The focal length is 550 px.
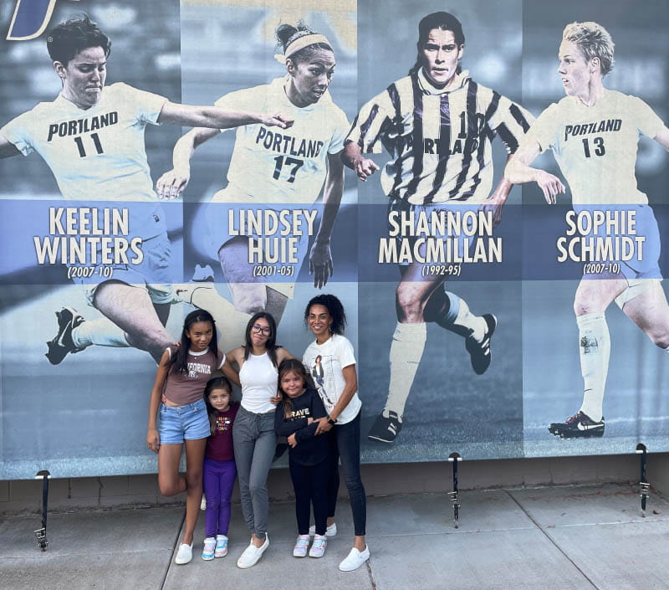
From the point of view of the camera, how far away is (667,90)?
462 centimetres

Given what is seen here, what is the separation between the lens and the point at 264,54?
4273 millimetres

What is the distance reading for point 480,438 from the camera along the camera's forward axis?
456 centimetres

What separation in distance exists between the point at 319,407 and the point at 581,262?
2515 millimetres

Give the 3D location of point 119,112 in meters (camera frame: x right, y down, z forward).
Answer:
(-1.64, -1.39, 4.19)

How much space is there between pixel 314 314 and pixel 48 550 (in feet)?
8.60

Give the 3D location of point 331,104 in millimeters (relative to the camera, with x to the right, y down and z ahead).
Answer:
(-23, -1504, 4352)

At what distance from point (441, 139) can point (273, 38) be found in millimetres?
1531

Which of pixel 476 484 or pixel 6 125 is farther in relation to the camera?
pixel 476 484

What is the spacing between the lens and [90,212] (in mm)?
4176

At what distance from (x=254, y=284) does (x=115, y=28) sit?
218 centimetres

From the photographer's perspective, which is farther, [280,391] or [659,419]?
[659,419]

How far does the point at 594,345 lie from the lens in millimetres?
4633

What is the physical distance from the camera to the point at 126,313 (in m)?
4.23

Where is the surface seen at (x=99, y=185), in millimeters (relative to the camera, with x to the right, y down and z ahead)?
(-1777, -830, 4180)

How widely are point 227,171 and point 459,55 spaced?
2.08 meters

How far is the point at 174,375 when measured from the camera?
12.8 feet

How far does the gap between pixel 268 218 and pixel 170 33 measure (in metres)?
1.57

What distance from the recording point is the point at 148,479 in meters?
4.68

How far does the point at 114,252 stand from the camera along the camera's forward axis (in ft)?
13.8

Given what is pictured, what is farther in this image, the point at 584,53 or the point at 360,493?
the point at 584,53
